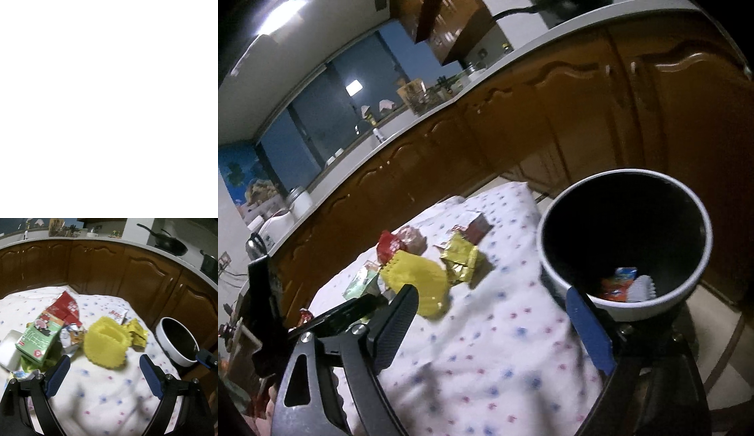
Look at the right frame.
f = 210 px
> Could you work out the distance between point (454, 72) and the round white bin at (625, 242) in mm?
about 2323 mm
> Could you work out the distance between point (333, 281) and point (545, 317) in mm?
about 717 mm
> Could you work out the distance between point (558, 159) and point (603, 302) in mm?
about 775 mm
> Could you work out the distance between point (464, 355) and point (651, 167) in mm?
about 576 mm
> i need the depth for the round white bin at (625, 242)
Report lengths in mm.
about 285 mm
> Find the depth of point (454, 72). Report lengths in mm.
about 1727 mm
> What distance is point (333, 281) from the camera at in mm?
about 554 mm
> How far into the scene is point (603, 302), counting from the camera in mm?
about 133 mm
